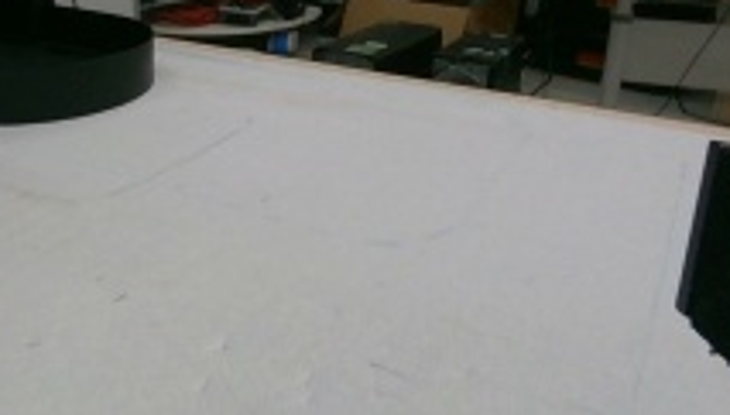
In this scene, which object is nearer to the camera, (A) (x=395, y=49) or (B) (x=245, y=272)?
(B) (x=245, y=272)

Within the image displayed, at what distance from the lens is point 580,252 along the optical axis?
11.20 inches

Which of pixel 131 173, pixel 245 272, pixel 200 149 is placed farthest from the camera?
pixel 200 149

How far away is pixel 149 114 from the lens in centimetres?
39.2

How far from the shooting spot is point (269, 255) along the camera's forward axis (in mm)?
266

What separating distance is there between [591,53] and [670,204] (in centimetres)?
260.2

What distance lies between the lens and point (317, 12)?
3164 mm

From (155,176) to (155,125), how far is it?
65mm

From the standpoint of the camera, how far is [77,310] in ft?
0.744

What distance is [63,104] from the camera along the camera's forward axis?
0.377 meters

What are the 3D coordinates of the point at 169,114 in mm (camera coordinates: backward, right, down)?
(-394, -106, -50)

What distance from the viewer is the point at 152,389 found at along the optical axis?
199 millimetres

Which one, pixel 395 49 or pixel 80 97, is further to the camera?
pixel 395 49

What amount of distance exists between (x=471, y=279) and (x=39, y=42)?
0.397m

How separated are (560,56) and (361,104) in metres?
2.549

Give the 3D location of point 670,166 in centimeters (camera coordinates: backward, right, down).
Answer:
(-36.4, 13.6, -2.0)

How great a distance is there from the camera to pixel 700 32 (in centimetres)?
170.9

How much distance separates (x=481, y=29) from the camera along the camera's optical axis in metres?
2.605

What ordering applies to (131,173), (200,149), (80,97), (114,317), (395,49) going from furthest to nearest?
(395,49), (80,97), (200,149), (131,173), (114,317)

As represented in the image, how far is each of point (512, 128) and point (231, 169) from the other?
15.3cm

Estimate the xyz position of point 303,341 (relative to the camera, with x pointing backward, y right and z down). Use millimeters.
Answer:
(-223, -19, 39)

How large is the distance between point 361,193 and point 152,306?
11.4 cm

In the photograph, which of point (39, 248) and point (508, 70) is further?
point (508, 70)
